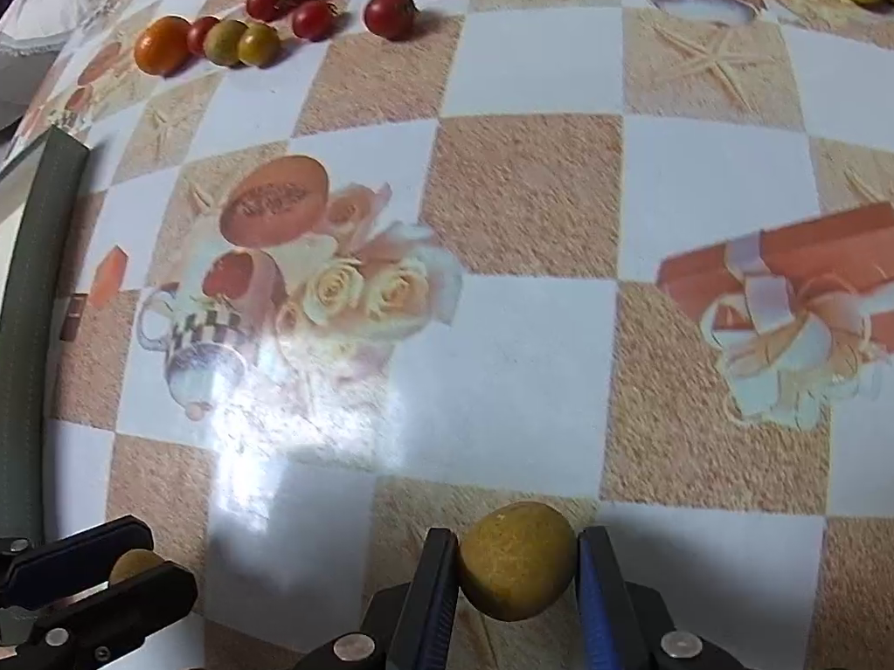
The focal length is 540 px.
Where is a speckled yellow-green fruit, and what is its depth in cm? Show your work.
Location: (519, 553)
Opposite edges: (518, 502), (518, 619)
Span in pixels = 619 - 502 = 117 px
Real span ≈ 2.5 cm
Distance from the camera = focal length · real span / span in pixels = 540 · 2.5 / 117 = 11.5 cm
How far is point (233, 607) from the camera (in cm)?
16.0
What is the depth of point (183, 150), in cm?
20.2
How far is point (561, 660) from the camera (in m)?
0.138
